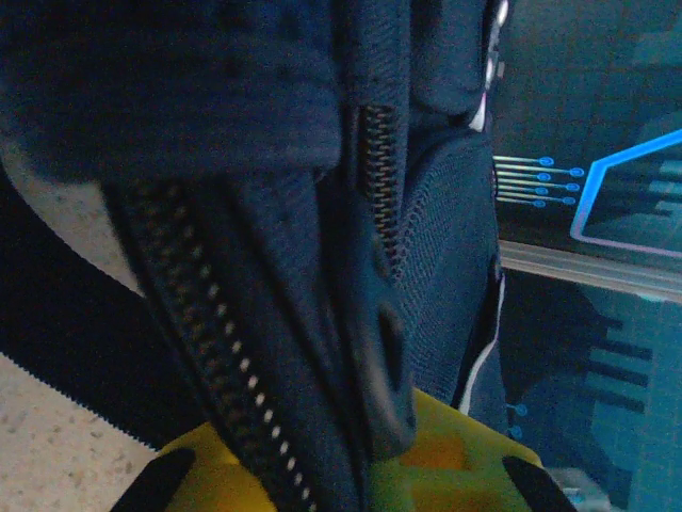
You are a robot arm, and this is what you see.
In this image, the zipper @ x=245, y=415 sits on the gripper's left.
